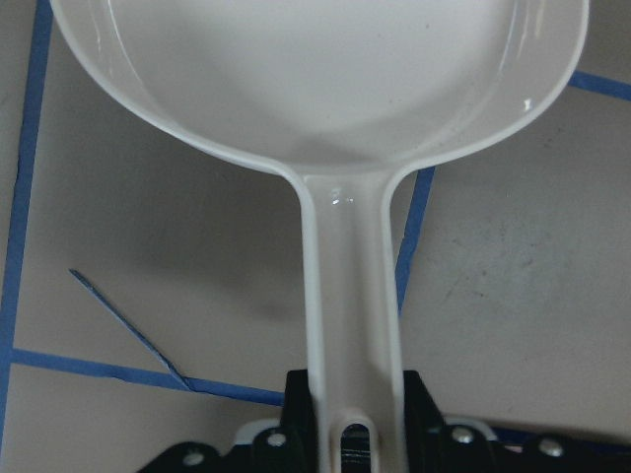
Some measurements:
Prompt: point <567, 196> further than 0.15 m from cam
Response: yes

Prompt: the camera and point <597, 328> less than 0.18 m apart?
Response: no

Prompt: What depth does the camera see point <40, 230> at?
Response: 0.276 m

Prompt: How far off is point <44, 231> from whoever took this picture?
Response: 0.277 m

